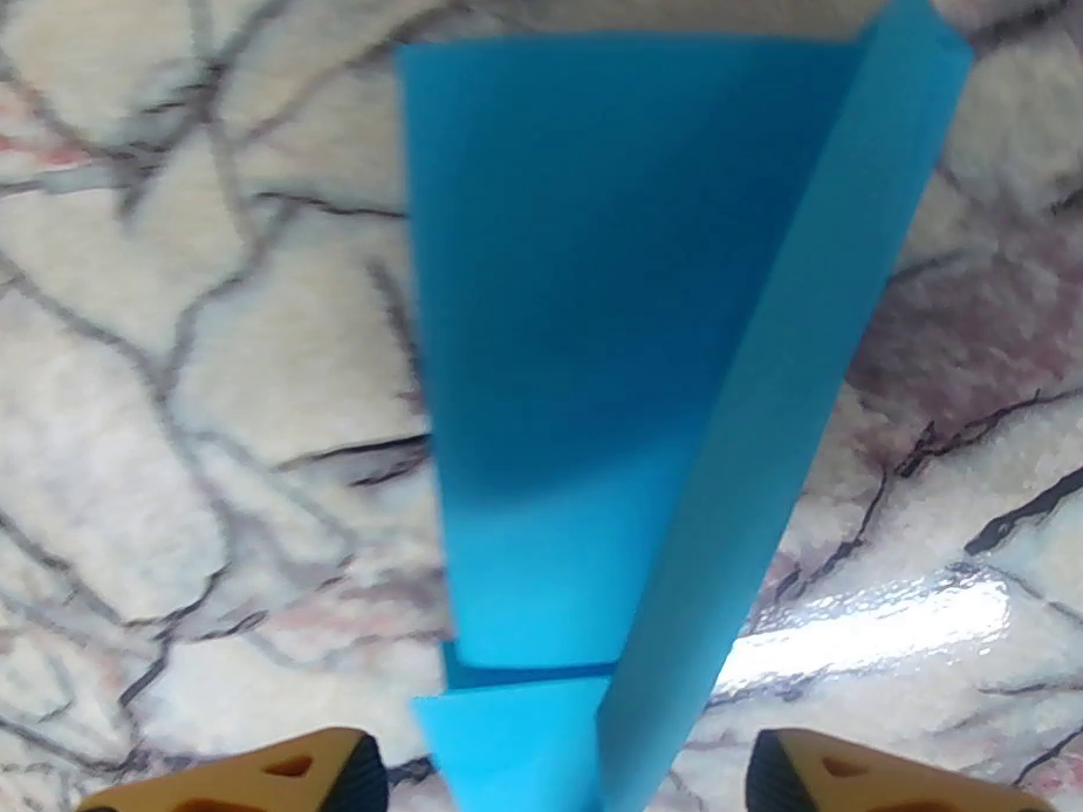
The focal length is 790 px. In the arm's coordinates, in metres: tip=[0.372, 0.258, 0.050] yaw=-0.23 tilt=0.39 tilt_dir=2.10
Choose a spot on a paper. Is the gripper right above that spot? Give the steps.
Paper: pixel (662, 229)
Where the gripper would land: (645, 634)
Gap right in the image: about 0.002 m
Gap up in the image: about 0.064 m
Image right, in the arm's axes = (cos(yaw), sin(yaw)) = (cos(-0.23), sin(-0.23)) = (0.974, -0.228)
Image up, in the arm's axes = (-sin(yaw), cos(yaw)) = (0.228, 0.974)
Move = gap right * image right + gap up * image up = 0.002 * (0.974, -0.228) + 0.064 * (0.228, 0.974) = (0.017, 0.062) m
Goal = tip + move = (0.372, 0.258) + (0.017, 0.062) = (0.389, 0.320) m
Distance to move = sqrt(0.017^2 + 0.062^2) = 0.064 m
Lined up (within 0.02 m)? 0.064 >= 0.02, so no
